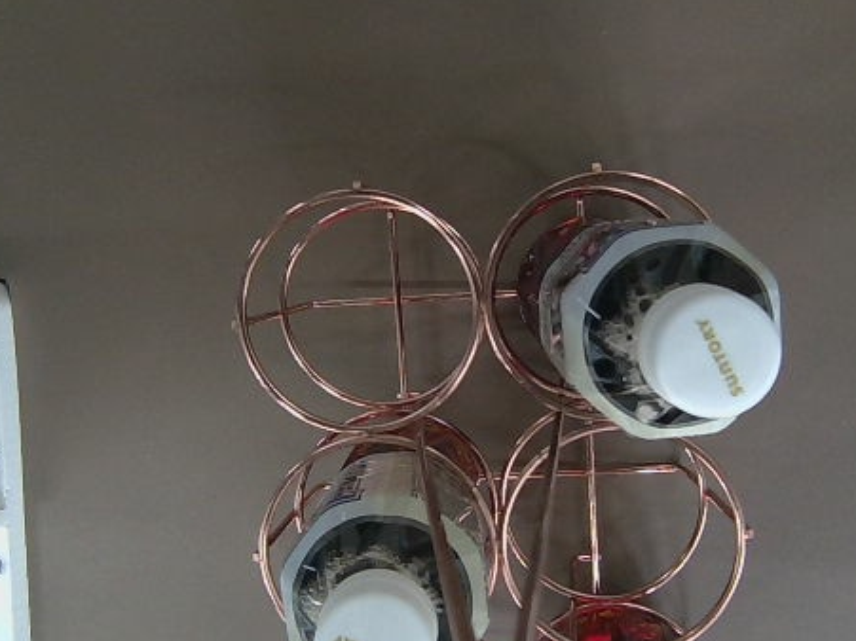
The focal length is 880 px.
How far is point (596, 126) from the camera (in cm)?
41.1
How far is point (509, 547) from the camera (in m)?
0.436
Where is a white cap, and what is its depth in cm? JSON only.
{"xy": [376, 628], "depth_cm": 22.2}
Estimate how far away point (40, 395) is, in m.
0.477
